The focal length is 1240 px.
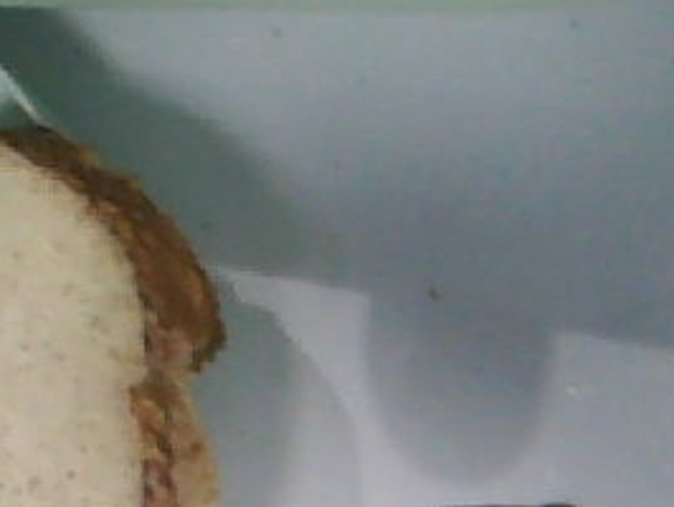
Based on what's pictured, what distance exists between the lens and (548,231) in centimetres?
18.0

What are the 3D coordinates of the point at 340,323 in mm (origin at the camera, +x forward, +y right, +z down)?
(198, 1, 11)

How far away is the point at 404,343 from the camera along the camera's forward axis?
19.2 cm

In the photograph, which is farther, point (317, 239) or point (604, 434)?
point (317, 239)

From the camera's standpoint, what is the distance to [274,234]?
205 mm

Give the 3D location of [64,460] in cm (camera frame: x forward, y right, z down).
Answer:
(18.4, -4.1, 3.1)

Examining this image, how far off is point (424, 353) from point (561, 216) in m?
0.03

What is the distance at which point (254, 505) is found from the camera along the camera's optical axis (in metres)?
0.21

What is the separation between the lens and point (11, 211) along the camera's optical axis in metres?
0.19

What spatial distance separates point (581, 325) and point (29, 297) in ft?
0.27

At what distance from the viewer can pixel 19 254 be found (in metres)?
0.19

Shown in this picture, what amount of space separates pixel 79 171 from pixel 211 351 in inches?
1.42

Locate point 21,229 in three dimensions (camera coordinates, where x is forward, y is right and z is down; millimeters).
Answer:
(192, -50, -4)

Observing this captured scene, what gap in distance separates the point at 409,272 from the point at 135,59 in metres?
0.07

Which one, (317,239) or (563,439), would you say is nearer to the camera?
(563,439)

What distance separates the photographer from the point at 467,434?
0.610 feet

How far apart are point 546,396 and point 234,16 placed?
8.2cm

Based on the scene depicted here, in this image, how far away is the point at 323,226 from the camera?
7.87 inches

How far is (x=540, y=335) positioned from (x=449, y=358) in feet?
0.05

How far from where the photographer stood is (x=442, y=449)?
18.8 centimetres
